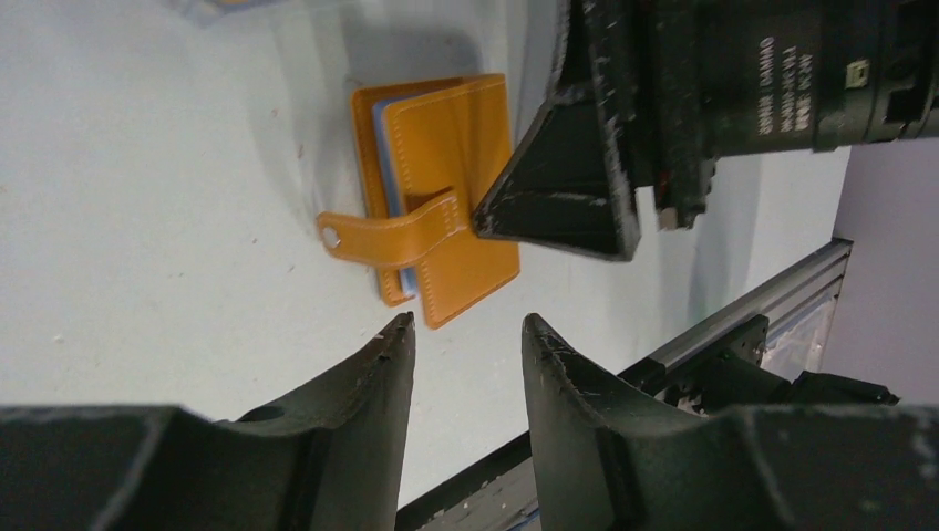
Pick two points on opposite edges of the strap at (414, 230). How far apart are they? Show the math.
True size ≈ 6.6 cm
Endpoints: (325, 247), (468, 221)
Size in pixels = √((468 - 325)² + (247 - 221)²) = 145 px
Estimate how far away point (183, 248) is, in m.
0.18
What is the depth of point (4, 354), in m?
0.16
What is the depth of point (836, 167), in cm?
51.0
